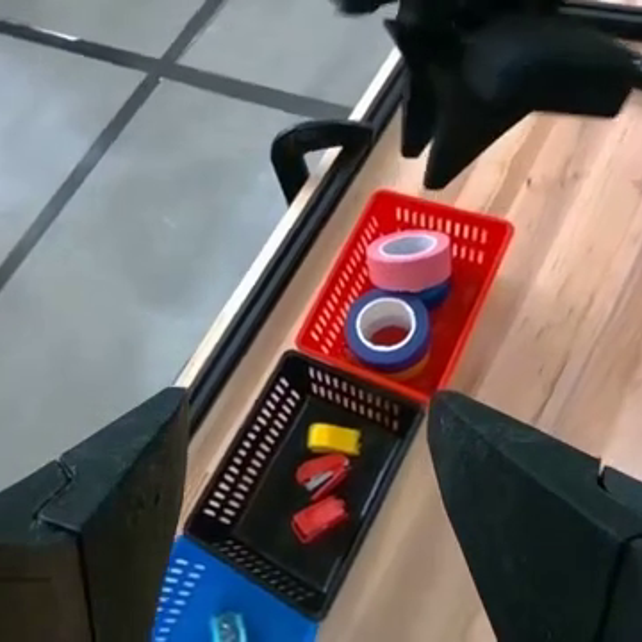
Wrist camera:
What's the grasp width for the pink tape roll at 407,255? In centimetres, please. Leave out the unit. 6.0
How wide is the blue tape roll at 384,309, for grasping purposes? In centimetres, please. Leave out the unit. 5.9
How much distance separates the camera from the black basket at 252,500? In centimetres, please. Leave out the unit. 44.9
